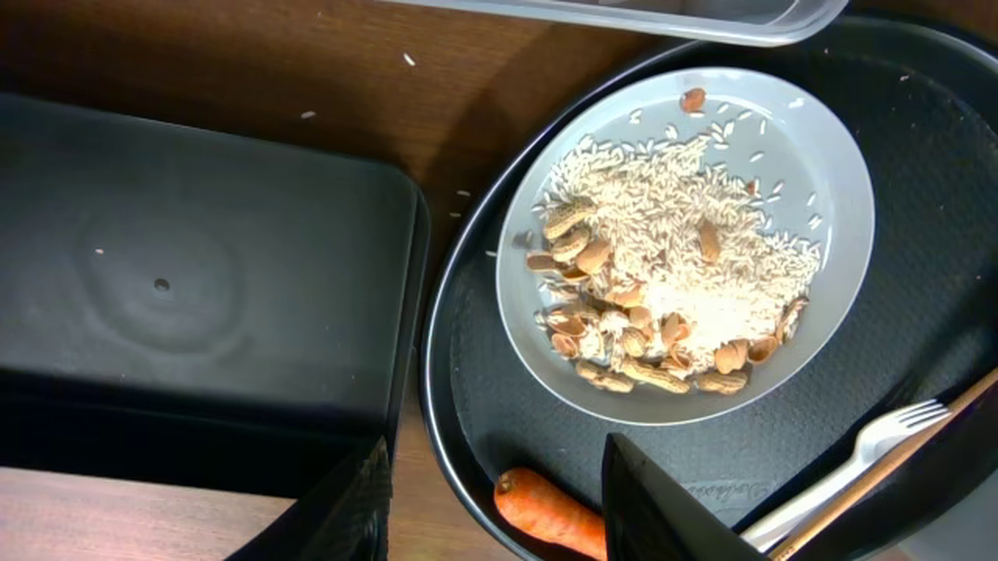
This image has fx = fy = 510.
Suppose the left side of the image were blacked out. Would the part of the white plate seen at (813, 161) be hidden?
no

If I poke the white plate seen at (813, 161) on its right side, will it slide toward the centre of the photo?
yes

